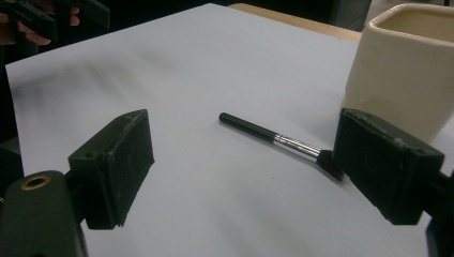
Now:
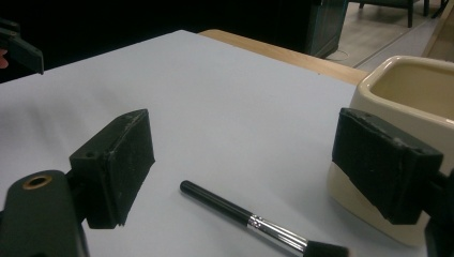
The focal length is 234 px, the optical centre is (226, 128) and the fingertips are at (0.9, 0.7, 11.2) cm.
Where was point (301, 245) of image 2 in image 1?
[315, 153]
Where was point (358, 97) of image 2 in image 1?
[365, 31]
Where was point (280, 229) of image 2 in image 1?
[299, 142]
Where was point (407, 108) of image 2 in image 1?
[412, 36]
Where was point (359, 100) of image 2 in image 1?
[366, 33]
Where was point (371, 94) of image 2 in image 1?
[378, 28]
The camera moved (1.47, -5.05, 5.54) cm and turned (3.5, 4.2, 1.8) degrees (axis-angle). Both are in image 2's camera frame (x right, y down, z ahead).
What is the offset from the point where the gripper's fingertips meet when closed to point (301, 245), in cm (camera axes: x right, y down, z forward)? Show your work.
In image 1: (315, 153)
Lens distortion: small
Corrected for the turn = (315, 153) rotated by (-3.5, -4.2, -1.8) degrees = (297, 164)
Shift in y = 164 - 245 = -81 px
Pixels from centre = 164 - 128 = 36 px
Depth = (focal length * move down - pixels from centre * move ahead) / shift = (234 * (-5.05) - 36 * 5.54) / (-81) = (-1181.7 - 199.44) / (-81) = -1381.14 / (-81) = 17.1 cm
Right of the camera = (x - centre x) * depth / focal length = (301 - 226) * 17.1 / 234 = 5.5 cm
Down from the camera = (y - centre y) * depth / focal length = (245 - 128) * 17.1 / 234 = 8.6 cm
Offset = (right, down, depth) - fingertips = (5.5, 8.6, 17.1) - (0.9, 0.7, 11.2) = (4.6, 7.9, 5.9) cm
Would closing now pinch that exact spot? no
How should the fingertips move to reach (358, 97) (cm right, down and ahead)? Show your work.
In image 1: (365, 31)
Lens distortion: small
Corrected for the turn = (365, 31) rotated by (-3.5, -4.2, -1.8) degrees = (337, 47)
Shift in y = 47 - 97 = -50 px
Pixels from centre = 47 - 128 = -81 px
Depth = (focal length * move down - pixels from centre * move ahead) / shift = (234 * (-5.05) - (-81) * 5.54) / (-50) = (-1181.7 - (-448.74)) / (-50) = -732.96 / (-50) = 14.7 cm
Right of the camera = (x - centre x) * depth / focal length = (358 - 226) * 14.7 / 234 = 8.3 cm
Down from the camera = (y - centre y) * depth / focal length = (97 - 128) * 14.7 / 234 = -1.9 cm
Offset = (right, down, depth) - fingertips = (8.3, -1.9, 14.7) - (0.9, 0.7, 11.2) = (7.4, -2.6, 3.5) cm
Would closing now pinch that exact spot? no
